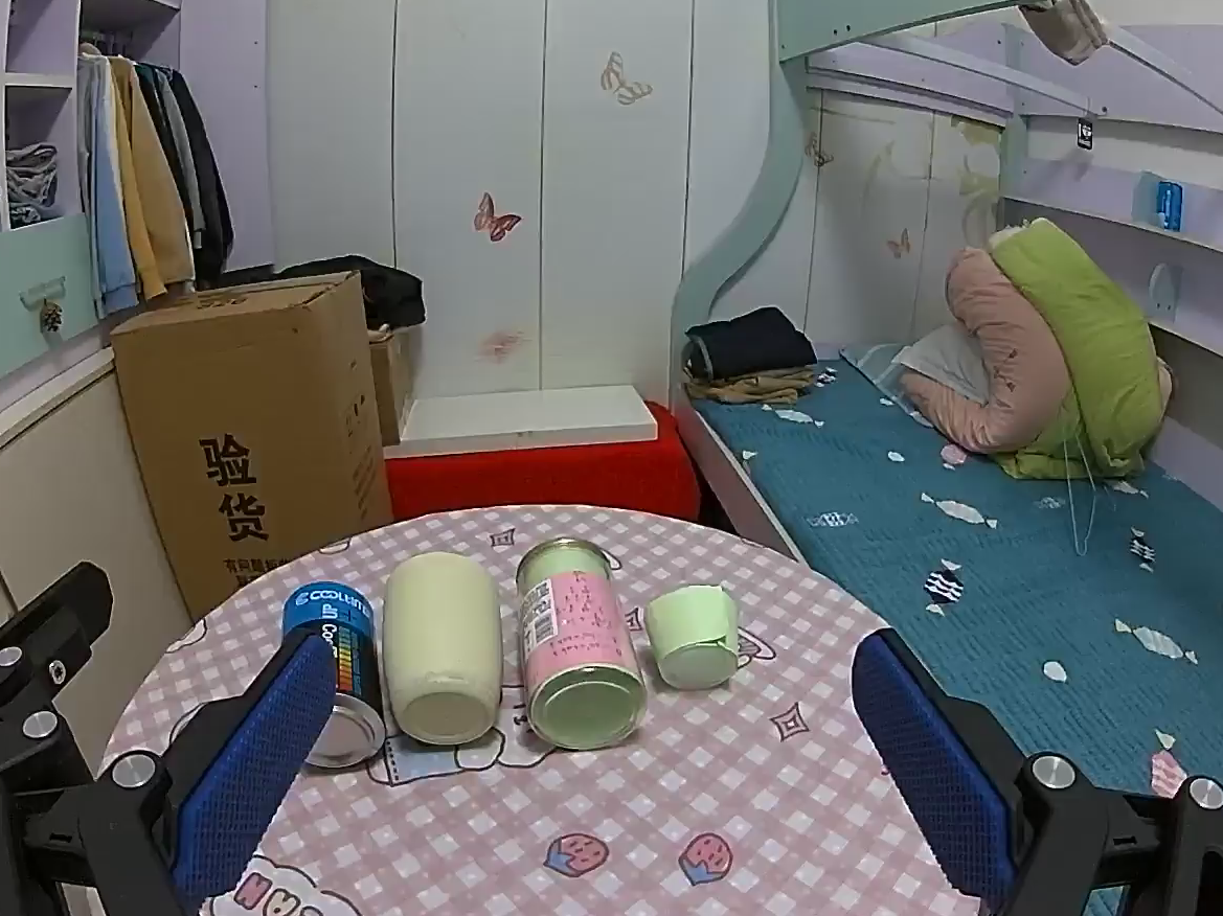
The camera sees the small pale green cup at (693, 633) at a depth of 38 centimetres.
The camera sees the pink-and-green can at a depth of 34 centimetres.
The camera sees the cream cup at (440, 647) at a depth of 34 centimetres.
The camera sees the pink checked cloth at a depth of 26 centimetres.
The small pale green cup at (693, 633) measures 6 centimetres across.
